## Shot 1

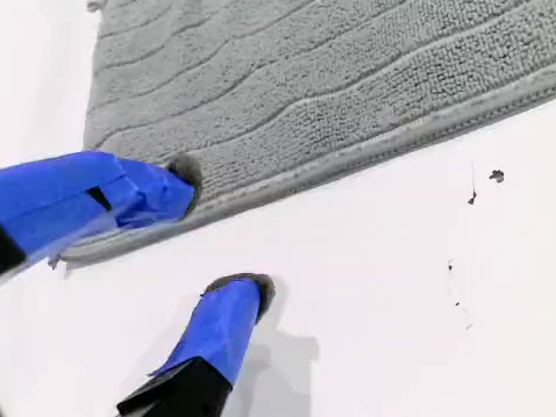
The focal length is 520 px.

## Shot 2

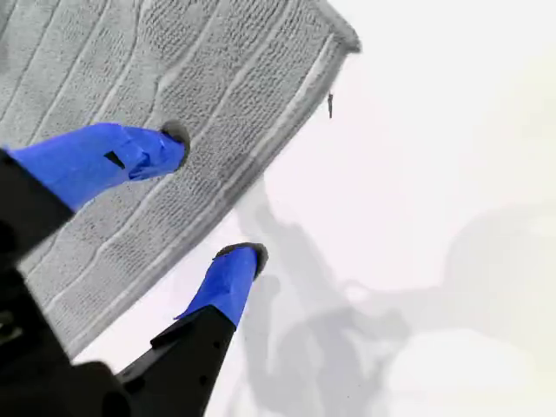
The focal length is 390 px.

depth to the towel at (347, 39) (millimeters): 161
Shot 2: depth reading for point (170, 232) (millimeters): 200
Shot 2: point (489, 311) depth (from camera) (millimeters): 154
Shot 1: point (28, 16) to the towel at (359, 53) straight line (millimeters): 253
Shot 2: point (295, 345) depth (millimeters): 184
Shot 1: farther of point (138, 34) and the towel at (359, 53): point (138, 34)
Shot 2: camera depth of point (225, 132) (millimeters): 182
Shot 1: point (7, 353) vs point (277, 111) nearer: point (277, 111)
